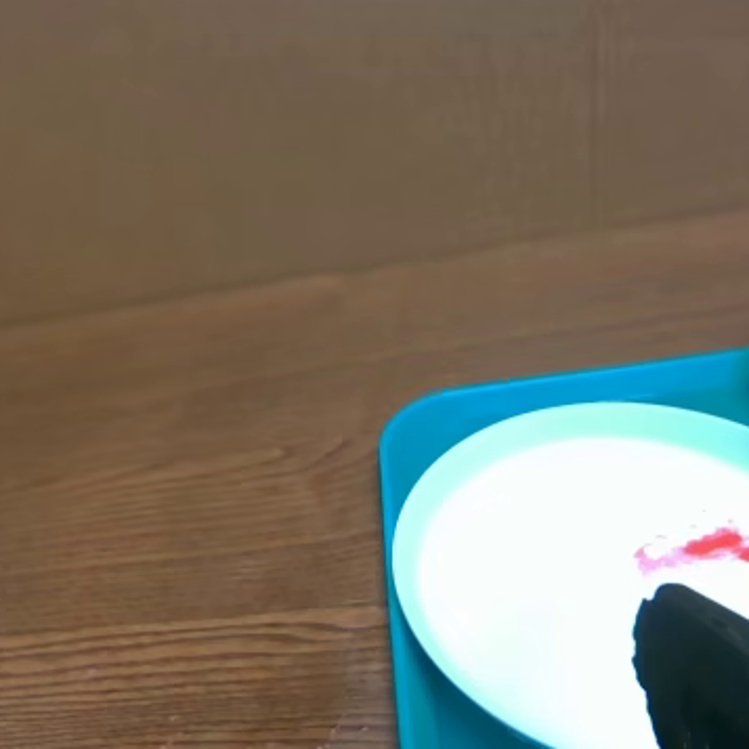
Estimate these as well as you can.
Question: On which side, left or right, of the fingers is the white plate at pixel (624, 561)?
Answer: right

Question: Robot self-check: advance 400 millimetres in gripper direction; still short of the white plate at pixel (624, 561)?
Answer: no

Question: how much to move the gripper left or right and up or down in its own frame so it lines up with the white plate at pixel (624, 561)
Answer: right by 131 millimetres, down by 122 millimetres

